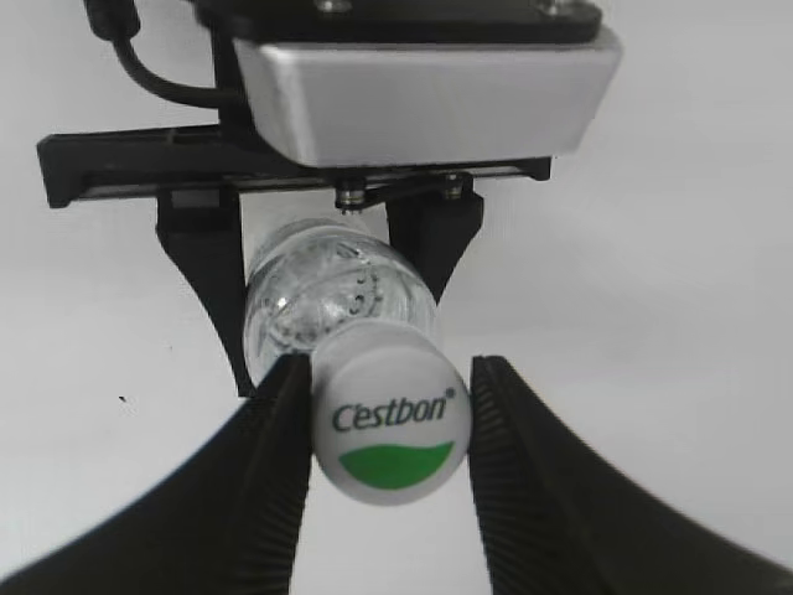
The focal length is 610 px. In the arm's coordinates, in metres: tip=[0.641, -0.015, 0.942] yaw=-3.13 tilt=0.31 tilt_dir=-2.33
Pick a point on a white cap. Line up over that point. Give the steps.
White cap: pixel (390, 428)
Where the gripper would land: (393, 402)
Offset right in the picture ≈ -0.003 m
Offset up in the picture ≈ 0.001 m
Picture right, in the arm's axes = (cos(yaw), sin(yaw)) = (cos(-3.13), sin(-3.13)) = (-1.000, -0.012)
Picture up, in the arm's axes = (-sin(yaw), cos(yaw)) = (0.012, -1.000)
Move = offset right * picture right + offset up * picture up = -0.003 * (-1.000, -0.012) + 0.001 * (0.012, -1.000) = (0.003, -0.001) m
Goal = tip + move = (0.641, -0.015) + (0.003, -0.001) = (0.644, -0.016) m
Length of the move = sqrt(0.003^2 + (-0.001)^2) = 0.003 m
Already lined up (within 0.02 m)? 0.003 < 0.02, so yes
